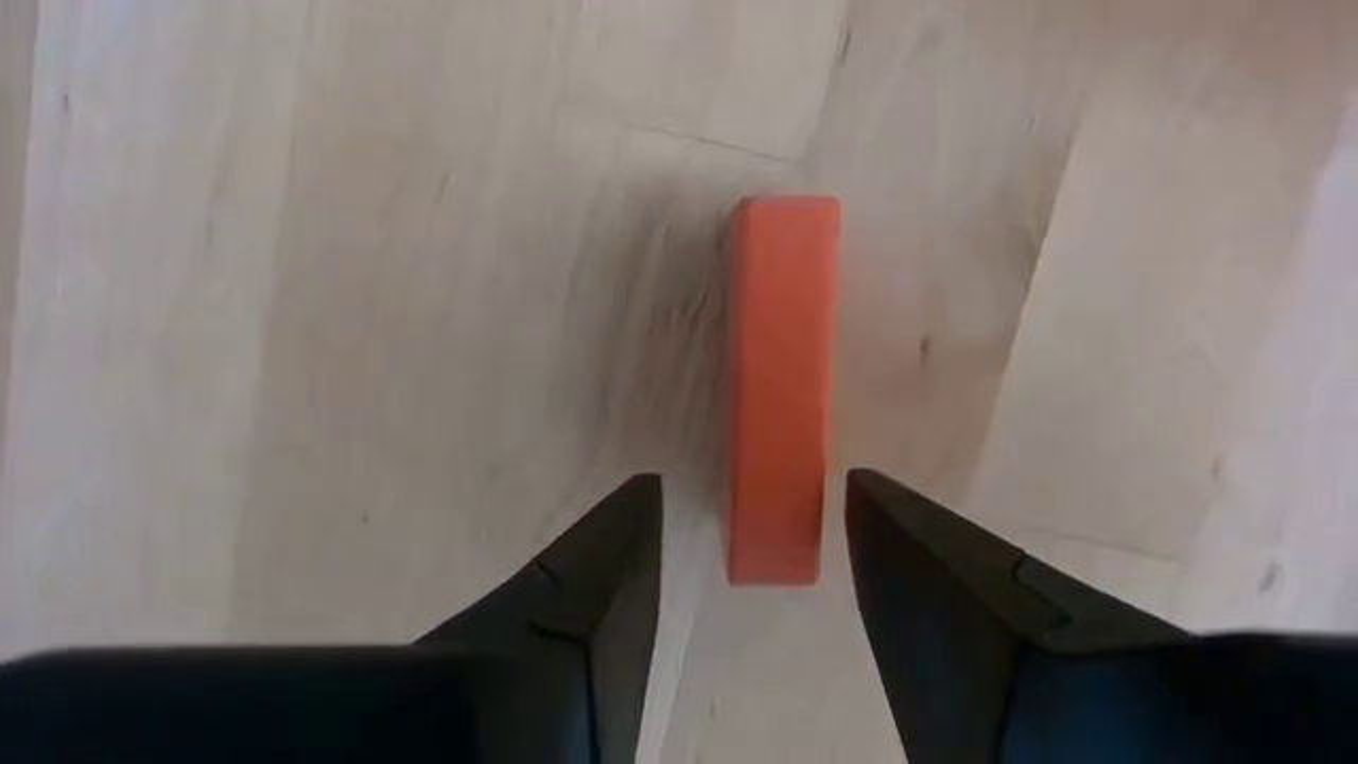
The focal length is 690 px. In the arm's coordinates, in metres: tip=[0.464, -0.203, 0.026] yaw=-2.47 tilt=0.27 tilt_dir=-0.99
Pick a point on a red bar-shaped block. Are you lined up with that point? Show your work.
Red bar-shaped block: pixel (784, 363)
Where the gripper would land: (748, 501)
Error right in the picture ≈ 0.006 m
Error up in the picture ≈ 0.022 m
Picture right, in the arm's axes = (cos(yaw), sin(yaw)) = (cos(-2.47), sin(-2.47)) = (-0.783, -0.622)
Picture up, in the arm's axes = (-sin(yaw), cos(yaw)) = (0.622, -0.783)
Move = error right × picture right + error up × picture up = 0.006 × (-0.783, -0.622) + 0.022 × (0.622, -0.783) = (0.009, -0.021) m
Goal = tip + move = (0.464, -0.203) + (0.009, -0.021) = (0.473, -0.224) m
Length of the move = √(0.009² + (-0.021)²) = 0.023 m
Lined up (within 0.02 m)? 0.023 ≥ 0.02, so no
